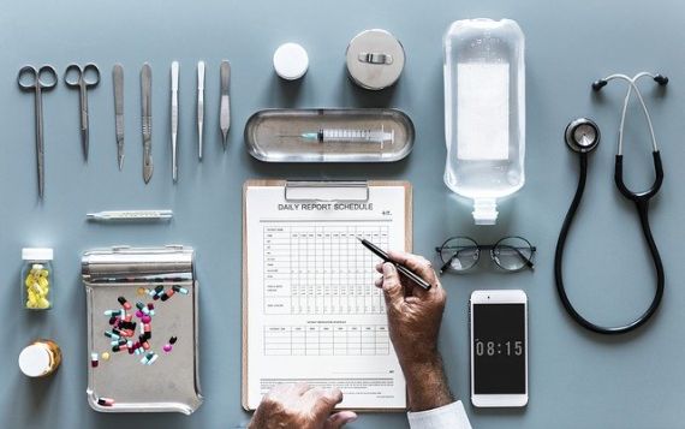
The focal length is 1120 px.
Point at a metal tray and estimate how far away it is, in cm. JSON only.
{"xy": [310, 121], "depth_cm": 146.3}
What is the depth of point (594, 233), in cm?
146.9
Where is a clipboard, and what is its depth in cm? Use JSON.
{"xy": [313, 196], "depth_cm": 146.7}
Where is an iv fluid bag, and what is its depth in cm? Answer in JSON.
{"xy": [484, 113], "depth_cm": 142.4}
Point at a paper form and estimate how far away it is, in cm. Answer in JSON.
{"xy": [322, 297], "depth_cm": 146.7}
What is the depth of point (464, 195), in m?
1.448
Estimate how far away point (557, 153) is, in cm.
146.7
